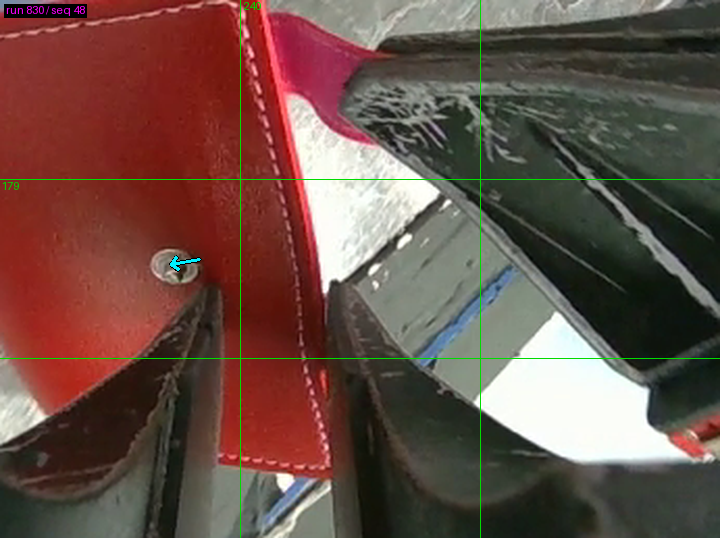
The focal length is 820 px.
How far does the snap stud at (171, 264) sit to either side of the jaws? 1.7 centimeters left
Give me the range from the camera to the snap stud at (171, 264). 14.3 centimeters
